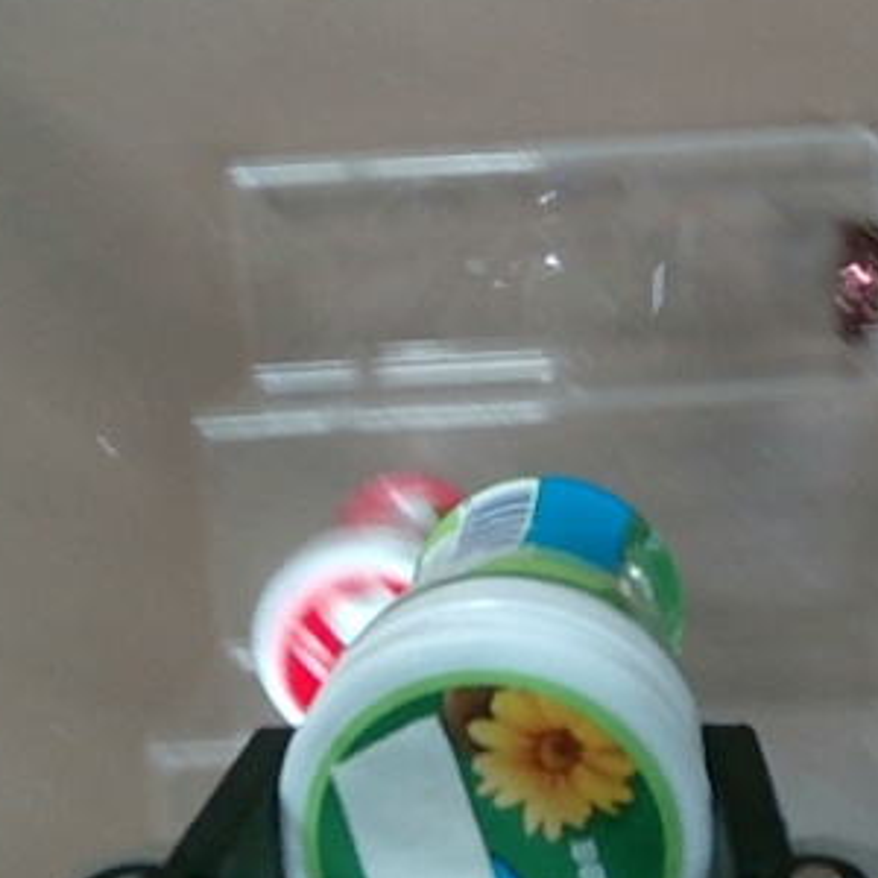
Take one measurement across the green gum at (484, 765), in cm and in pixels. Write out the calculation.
Actual size ~ 5.0 cm
Endpoints: (278, 797), (697, 734)
Size in pixels = sqrt((697 - 278)**2 + (797 - 734)**2) = 424 px
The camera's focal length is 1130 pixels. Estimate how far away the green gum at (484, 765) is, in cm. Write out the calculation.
Distance from the camera = focal length * actual size / size in pixels = 1130 * 5.0 / 424 = 13.3 cm
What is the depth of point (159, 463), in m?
0.445
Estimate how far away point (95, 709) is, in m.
0.461
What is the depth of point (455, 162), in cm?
42.6
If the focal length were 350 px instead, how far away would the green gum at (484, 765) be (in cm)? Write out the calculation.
Distance from the camera = focal length * actual size / size in pixels = 350 * 5.0 / 424 = 4.1 cm
